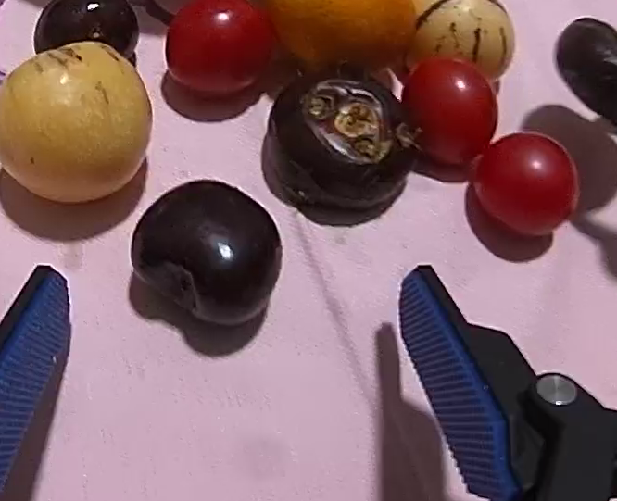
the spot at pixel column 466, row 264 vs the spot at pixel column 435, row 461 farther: the spot at pixel column 466, row 264
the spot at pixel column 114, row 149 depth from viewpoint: 0.123 m
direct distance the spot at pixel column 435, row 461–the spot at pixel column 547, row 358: 0.043 m
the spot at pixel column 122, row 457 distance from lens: 0.116 m
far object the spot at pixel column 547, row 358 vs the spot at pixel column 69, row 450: the spot at pixel column 547, row 358
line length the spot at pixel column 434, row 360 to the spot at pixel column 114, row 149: 0.083 m
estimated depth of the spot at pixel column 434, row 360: 0.106 m
